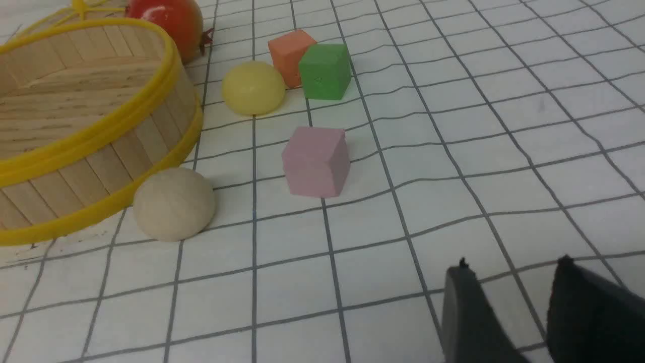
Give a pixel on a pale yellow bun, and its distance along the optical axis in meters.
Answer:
[252, 87], 0.395 meters

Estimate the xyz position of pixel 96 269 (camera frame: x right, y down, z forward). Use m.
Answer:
(-0.157, 0.053, 0.307)

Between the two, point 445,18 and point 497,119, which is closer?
point 497,119

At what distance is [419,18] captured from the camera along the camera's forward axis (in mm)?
491

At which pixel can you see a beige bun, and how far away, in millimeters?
[174,203], 299 millimeters

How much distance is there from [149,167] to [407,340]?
0.758 feet

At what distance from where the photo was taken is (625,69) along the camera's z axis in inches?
14.22

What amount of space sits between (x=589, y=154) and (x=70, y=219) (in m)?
0.36

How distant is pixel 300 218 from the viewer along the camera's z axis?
12.54 inches

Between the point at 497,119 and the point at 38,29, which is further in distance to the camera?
the point at 38,29

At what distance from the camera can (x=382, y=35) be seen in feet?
1.58

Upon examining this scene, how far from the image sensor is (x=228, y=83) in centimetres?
40.1

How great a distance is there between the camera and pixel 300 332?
257mm

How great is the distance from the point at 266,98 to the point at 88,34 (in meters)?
0.18

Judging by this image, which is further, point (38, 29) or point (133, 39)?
point (38, 29)

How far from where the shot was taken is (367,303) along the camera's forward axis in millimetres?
262

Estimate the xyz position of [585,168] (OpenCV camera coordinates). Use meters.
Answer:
(0.166, -0.014, 0.302)

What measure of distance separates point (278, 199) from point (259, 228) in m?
0.03

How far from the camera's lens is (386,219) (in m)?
0.30
